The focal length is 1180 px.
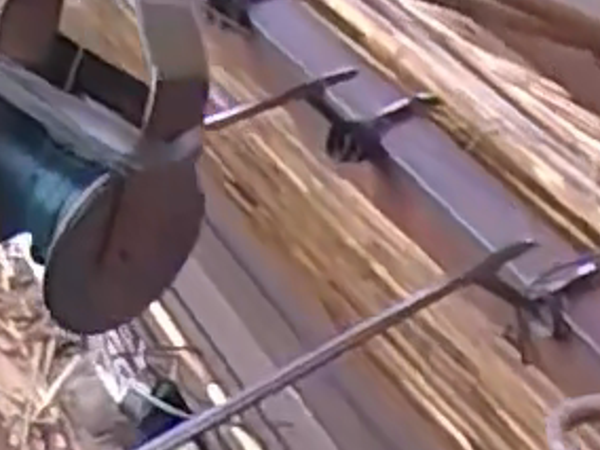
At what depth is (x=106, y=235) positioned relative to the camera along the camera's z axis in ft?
0.832

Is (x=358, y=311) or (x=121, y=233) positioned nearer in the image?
(x=121, y=233)

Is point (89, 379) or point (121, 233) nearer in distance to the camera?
point (121, 233)

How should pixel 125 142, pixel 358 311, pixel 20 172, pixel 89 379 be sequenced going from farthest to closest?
pixel 89 379 > pixel 358 311 > pixel 20 172 > pixel 125 142

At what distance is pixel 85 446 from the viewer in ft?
5.490

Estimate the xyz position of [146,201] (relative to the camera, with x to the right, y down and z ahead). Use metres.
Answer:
(-0.032, -0.005, 0.247)

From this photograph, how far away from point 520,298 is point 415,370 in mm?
560

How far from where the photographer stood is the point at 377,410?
1.195 meters

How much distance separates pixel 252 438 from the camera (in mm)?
700

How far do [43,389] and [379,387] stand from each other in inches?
27.91

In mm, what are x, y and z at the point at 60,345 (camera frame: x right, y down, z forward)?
(-374, 187, 1840)

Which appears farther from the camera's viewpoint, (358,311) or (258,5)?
(358,311)

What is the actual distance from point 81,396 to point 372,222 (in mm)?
823

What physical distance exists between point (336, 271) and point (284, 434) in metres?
0.453

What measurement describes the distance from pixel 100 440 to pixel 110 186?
1.479 meters

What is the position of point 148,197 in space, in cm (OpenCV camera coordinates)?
(-3.2, -0.6, 24.7)

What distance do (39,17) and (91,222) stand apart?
0.166 feet

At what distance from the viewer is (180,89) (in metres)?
0.242

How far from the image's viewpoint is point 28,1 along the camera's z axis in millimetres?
259

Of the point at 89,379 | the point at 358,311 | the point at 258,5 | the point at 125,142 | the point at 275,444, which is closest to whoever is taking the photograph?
the point at 125,142

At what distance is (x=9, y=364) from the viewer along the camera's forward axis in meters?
1.791

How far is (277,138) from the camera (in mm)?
1134

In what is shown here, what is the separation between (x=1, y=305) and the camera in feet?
6.118
